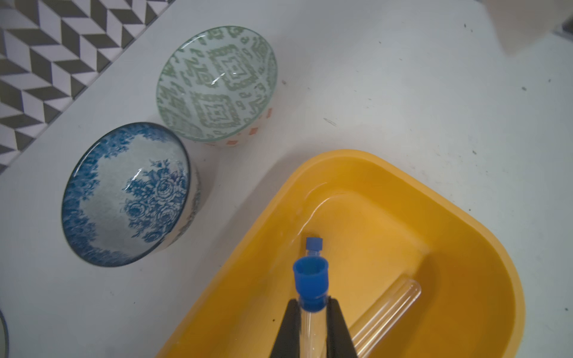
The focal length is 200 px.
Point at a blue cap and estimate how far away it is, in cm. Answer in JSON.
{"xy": [311, 266], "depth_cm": 8.6}
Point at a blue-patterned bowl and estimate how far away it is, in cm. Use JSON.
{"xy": [130, 205], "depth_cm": 20.4}
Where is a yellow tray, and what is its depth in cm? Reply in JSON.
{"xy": [391, 229], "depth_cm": 18.1}
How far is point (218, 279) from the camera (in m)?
0.147
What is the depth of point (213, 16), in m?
0.282
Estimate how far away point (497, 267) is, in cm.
12.2
